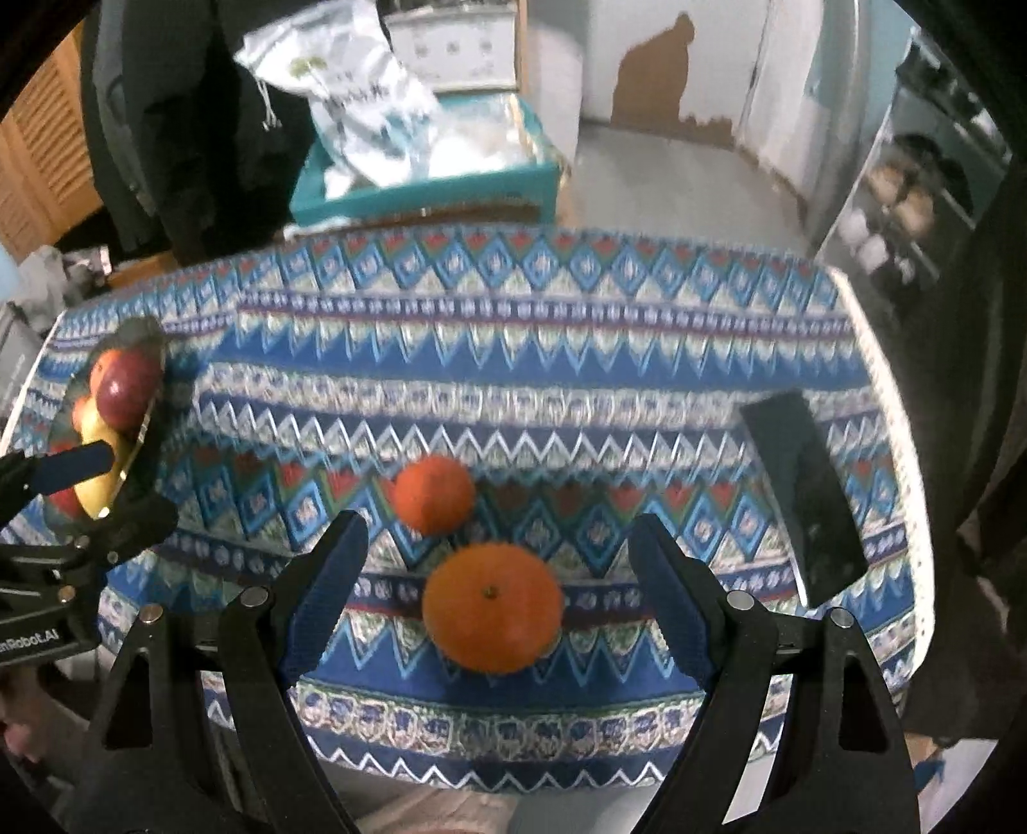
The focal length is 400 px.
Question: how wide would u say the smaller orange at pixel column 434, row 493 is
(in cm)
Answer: Approximately 4.6 cm.

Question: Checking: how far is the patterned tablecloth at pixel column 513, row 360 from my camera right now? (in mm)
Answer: Approximately 281 mm.

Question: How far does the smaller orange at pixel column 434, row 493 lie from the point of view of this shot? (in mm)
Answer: Approximately 199 mm.

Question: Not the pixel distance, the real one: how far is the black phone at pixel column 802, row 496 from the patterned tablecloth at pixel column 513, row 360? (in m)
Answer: Approximately 0.232 m.

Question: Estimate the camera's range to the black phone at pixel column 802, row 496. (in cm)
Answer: Approximately 21.1 cm.

